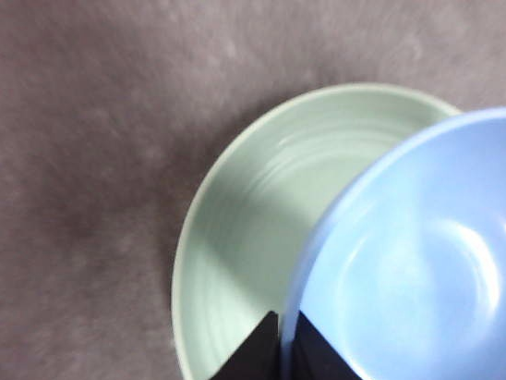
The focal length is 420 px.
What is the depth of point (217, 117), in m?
0.214
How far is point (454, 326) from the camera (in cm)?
16.2
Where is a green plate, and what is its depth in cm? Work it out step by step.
Location: (257, 205)
Edges: (173, 322), (381, 85)
Span in the image = sqrt((381 - 173)^2 + (322 - 85)^2) = 315 px
Physical span ≈ 15.0 cm
Distance = focal length * physical span / span in the image = 420 * 15.0 / 315 = 20.0 cm
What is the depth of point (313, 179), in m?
0.220
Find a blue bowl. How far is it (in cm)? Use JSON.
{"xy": [436, 272], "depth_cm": 16.2}
